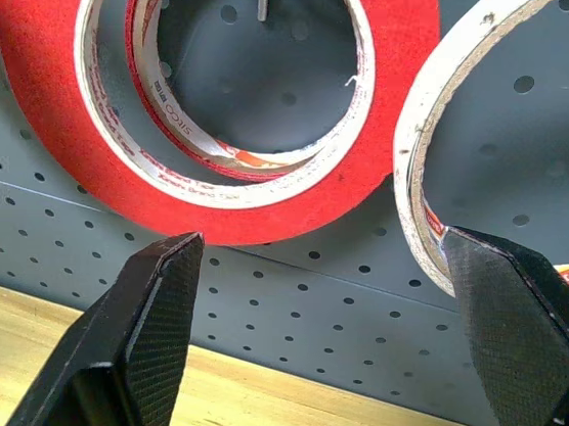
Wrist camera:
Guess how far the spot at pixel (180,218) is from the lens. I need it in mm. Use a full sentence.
The camera sees the spot at pixel (180,218) at a depth of 161 millimetres.
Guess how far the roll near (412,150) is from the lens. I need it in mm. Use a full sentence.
The camera sees the roll near (412,150) at a depth of 108 millimetres.
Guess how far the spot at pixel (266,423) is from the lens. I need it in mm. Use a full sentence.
The camera sees the spot at pixel (266,423) at a depth of 244 millimetres.
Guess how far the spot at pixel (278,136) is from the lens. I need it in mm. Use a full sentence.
The camera sees the spot at pixel (278,136) at a depth of 160 millimetres.
